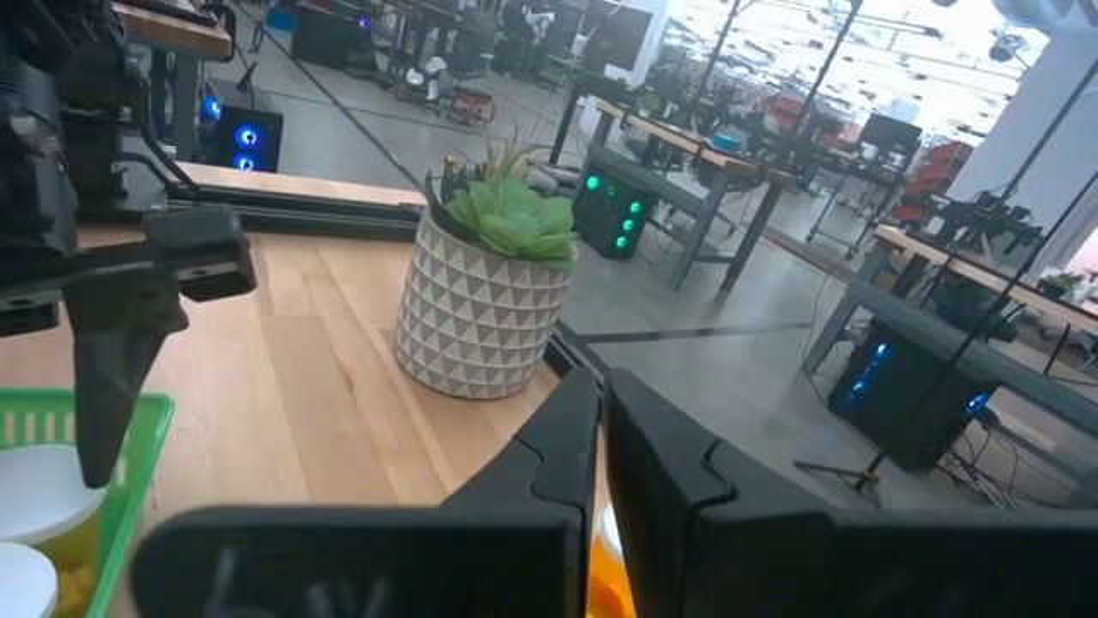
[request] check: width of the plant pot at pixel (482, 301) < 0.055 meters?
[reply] no
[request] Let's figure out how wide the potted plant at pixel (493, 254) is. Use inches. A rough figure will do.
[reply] 5
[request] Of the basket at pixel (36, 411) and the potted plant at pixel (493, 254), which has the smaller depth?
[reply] basket
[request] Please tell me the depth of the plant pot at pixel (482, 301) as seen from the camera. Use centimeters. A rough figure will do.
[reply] 41
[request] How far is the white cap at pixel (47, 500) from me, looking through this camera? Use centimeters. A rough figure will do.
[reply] 21
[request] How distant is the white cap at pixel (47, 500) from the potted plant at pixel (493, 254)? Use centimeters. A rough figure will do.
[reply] 27
